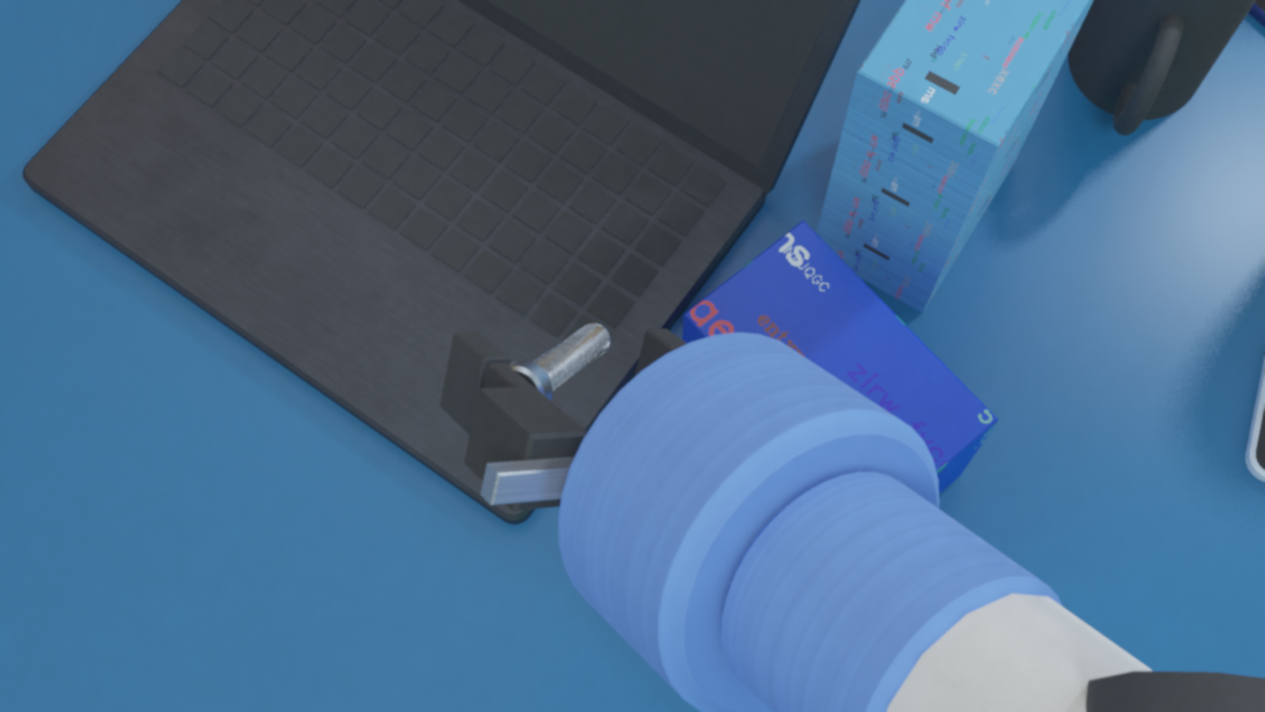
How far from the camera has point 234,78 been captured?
0.757 m

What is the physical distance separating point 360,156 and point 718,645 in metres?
0.459

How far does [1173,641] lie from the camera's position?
670 mm

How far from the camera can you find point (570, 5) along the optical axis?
2.427 ft

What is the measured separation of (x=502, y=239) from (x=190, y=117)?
168 mm

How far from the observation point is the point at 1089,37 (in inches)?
29.13

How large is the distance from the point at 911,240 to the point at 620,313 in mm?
137

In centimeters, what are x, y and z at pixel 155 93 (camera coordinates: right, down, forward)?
(-23.3, -12.8, 75.5)

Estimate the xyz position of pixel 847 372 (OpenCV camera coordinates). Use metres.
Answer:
(0.088, 0.007, 0.629)

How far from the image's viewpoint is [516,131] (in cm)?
74.7

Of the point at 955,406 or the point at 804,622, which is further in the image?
the point at 955,406

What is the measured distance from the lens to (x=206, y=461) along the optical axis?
0.700m

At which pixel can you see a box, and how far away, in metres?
(938, 133), 0.589 metres

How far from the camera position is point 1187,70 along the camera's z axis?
2.360 ft

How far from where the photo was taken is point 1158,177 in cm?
75.0

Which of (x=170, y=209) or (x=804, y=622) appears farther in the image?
(x=170, y=209)

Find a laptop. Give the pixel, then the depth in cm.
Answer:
[442,179], 73.8 cm

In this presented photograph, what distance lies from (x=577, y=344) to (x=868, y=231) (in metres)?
0.279

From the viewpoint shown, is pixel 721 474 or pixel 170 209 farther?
pixel 170 209
